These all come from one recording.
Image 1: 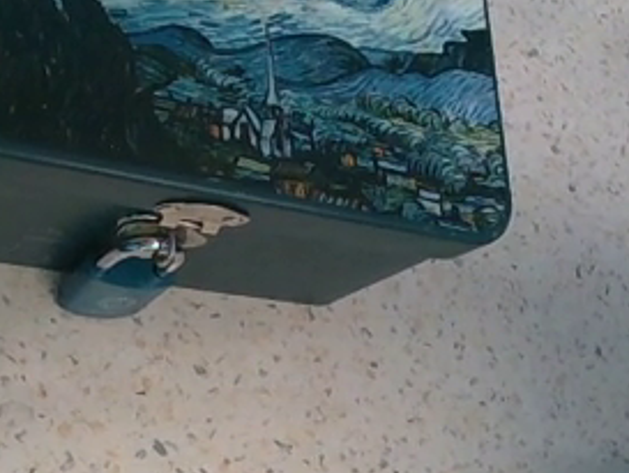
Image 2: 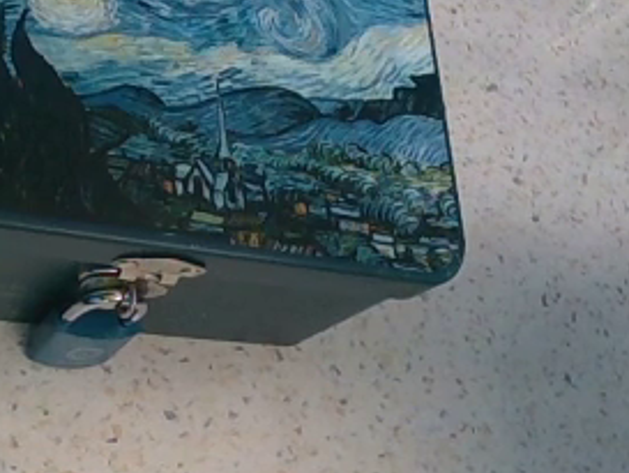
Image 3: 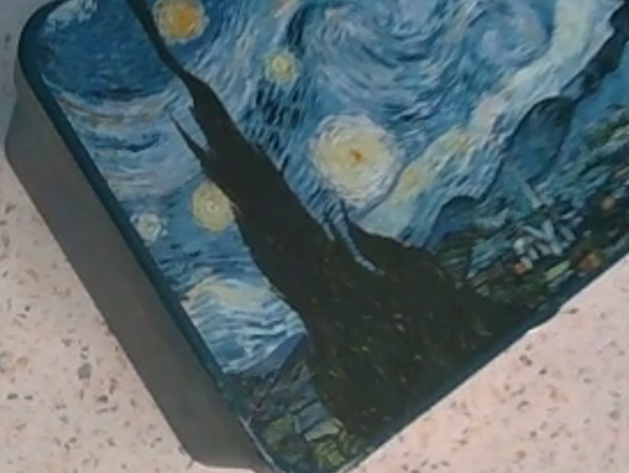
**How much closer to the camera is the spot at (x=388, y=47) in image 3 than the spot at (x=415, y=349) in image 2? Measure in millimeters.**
89 mm

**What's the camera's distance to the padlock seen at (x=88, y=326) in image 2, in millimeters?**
approx. 229 mm

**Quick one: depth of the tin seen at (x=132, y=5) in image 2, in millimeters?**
approx. 215 mm

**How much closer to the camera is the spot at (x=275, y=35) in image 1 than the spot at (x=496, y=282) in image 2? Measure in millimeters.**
145 mm

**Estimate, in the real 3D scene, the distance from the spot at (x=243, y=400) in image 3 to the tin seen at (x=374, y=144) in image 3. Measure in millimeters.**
approx. 73 mm

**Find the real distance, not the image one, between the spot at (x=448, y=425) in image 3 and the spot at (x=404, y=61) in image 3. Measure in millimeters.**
approx. 129 mm

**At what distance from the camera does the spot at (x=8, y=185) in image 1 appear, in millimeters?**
approx. 183 mm

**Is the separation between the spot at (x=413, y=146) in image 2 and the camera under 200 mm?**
no

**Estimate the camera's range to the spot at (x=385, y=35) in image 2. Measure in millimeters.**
approx. 261 mm

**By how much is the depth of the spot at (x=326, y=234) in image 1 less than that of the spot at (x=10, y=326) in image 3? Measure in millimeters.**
36 mm

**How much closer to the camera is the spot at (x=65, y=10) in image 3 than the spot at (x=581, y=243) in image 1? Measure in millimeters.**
170 mm

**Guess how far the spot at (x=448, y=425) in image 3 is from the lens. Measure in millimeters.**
approx. 305 mm

